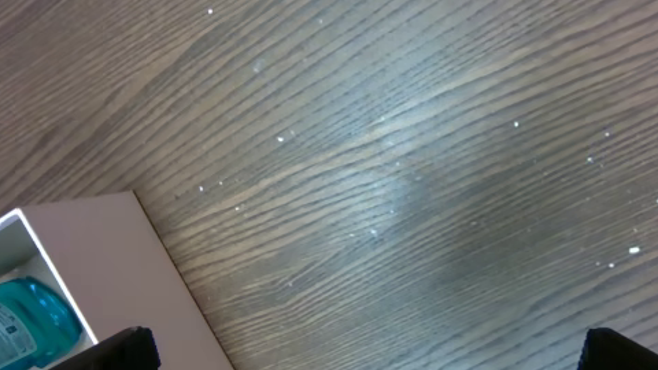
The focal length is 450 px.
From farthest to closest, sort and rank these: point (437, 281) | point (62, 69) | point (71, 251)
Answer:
point (62, 69), point (437, 281), point (71, 251)

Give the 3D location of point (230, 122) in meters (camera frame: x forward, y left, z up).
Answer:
(0.347, 0.074, 0.048)

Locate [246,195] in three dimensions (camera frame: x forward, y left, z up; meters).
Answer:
(0.349, 0.063, -0.008)

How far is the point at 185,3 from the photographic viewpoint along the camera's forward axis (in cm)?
34.7

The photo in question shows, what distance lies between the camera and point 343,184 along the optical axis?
33.0 cm

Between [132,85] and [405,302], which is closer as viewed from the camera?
[405,302]

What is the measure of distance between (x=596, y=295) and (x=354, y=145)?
7.88 inches

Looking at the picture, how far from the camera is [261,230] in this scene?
1.145 ft

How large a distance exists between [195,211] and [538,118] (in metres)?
0.265

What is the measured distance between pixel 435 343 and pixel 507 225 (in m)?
0.103

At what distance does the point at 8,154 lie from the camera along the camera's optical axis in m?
0.399

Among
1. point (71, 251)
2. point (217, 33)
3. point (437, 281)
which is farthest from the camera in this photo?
point (217, 33)

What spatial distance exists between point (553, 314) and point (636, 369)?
0.860 feet

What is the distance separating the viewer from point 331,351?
1.128 feet

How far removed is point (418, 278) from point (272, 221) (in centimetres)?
11.9

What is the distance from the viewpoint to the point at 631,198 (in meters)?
0.283

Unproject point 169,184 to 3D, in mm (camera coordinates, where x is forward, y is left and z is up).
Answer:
(364, 126, 0)

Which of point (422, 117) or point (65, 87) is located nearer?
point (422, 117)

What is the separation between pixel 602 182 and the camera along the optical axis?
287 millimetres

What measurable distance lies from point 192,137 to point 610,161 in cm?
30.4

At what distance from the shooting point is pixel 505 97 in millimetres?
297

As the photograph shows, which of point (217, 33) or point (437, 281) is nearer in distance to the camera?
point (437, 281)

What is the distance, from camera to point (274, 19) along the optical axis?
332 mm
